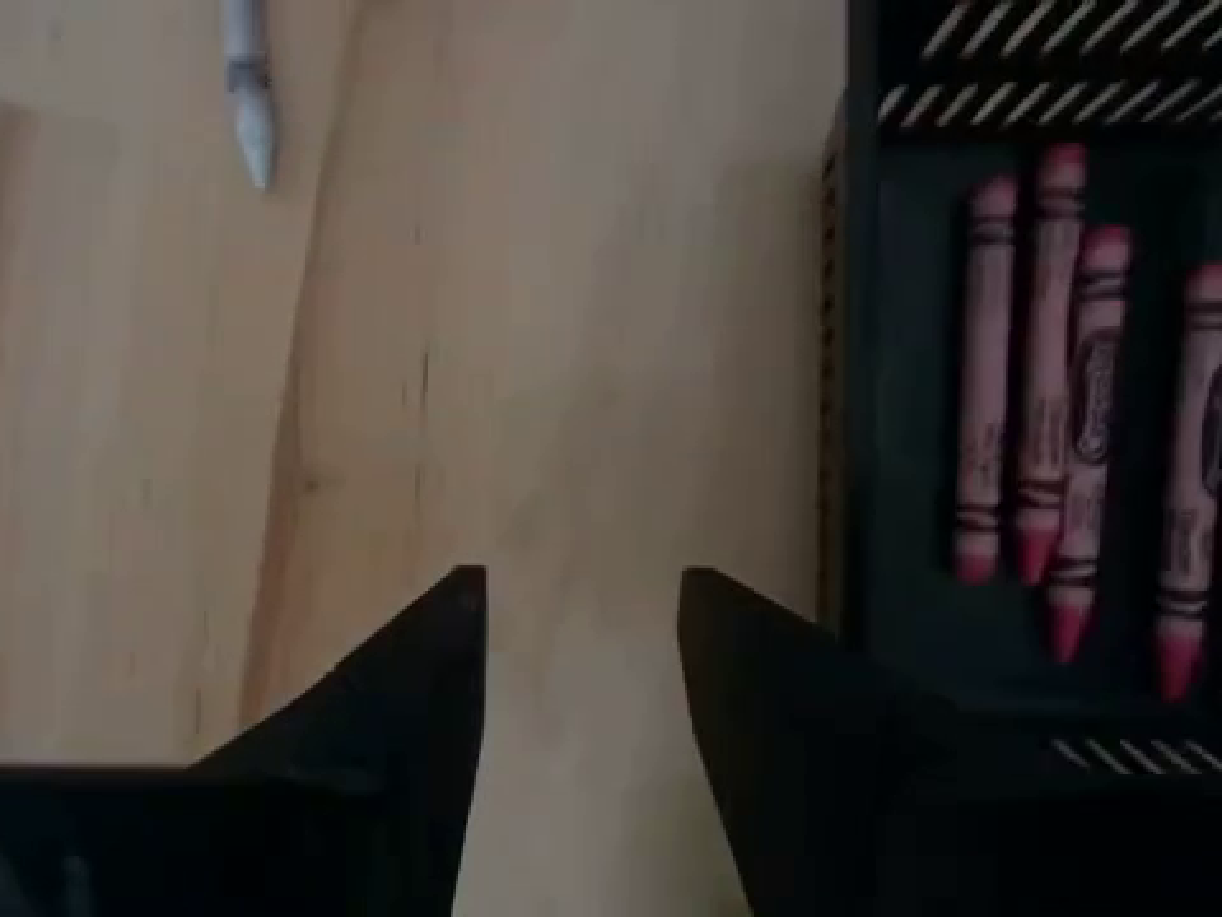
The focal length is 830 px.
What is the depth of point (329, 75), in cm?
18.5
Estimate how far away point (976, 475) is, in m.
0.17
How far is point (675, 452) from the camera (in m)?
0.19
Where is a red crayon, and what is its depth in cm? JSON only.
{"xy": [999, 194], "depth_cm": 17.1}
